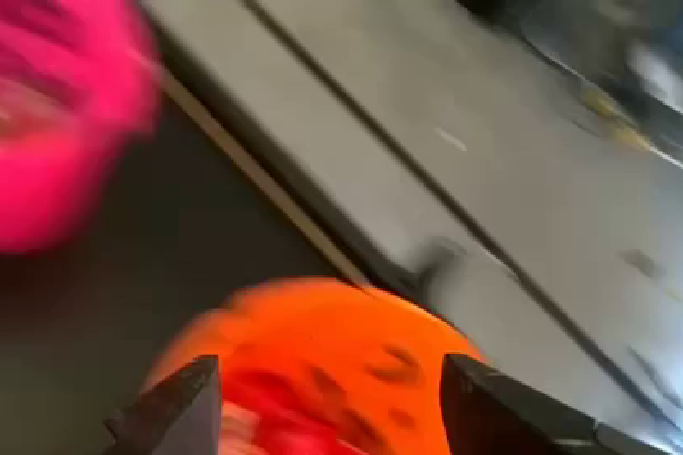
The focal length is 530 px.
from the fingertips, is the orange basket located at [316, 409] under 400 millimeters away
yes
